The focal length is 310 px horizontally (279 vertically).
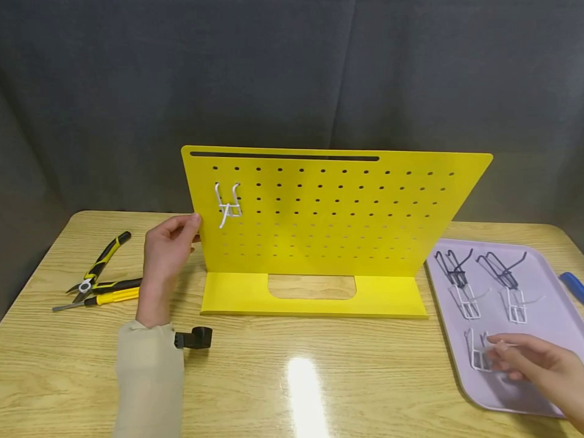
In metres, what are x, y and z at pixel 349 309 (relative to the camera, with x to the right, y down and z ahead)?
(0.090, 0.158, 0.492)

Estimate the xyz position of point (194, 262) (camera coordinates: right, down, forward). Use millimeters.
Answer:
(-173, 86, 534)

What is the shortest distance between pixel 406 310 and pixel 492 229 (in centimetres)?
29.8

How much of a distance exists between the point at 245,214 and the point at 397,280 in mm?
297

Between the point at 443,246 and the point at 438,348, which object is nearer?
the point at 438,348

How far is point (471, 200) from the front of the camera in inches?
24.11

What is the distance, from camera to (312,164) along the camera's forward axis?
0.367 metres

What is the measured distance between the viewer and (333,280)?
527mm

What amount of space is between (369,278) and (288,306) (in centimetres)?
15.3

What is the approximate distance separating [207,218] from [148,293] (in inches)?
5.19

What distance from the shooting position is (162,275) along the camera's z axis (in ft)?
1.160

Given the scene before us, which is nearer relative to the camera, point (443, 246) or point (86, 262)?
point (86, 262)

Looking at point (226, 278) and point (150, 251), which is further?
point (226, 278)

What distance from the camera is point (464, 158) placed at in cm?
36.8

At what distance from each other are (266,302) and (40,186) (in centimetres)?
41.8

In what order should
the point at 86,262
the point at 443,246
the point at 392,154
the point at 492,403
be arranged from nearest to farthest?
1. the point at 392,154
2. the point at 492,403
3. the point at 86,262
4. the point at 443,246

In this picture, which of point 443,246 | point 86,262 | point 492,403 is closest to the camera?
point 492,403

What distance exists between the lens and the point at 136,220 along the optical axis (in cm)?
59.6

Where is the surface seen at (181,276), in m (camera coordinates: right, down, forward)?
(-0.187, 0.108, 0.506)

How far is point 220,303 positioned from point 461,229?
0.499 meters

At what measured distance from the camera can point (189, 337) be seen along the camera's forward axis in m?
0.358

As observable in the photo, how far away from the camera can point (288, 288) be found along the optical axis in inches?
19.87

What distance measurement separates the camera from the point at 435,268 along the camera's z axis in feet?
1.795
